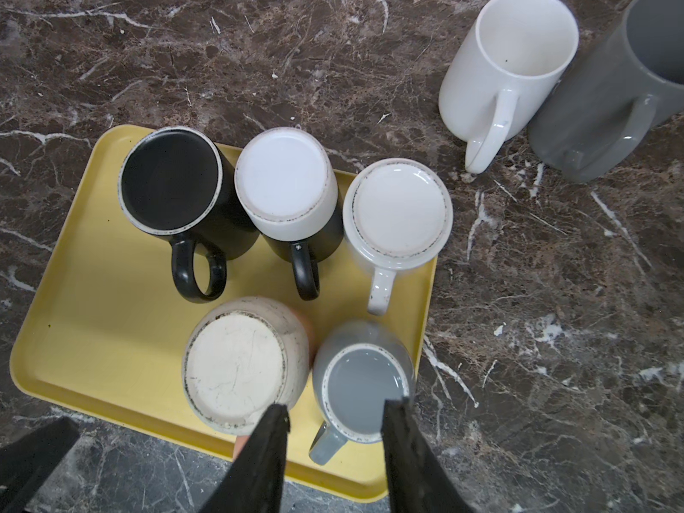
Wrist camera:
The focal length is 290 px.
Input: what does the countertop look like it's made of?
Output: it looks like dark brown marble or a similar stone with white veins.
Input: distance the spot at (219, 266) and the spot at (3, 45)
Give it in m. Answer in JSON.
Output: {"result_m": 0.414}
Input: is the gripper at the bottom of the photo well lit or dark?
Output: it's very dark, showing up almost as a black silhouette.
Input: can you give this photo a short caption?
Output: upside-down mugs on a yellow tray
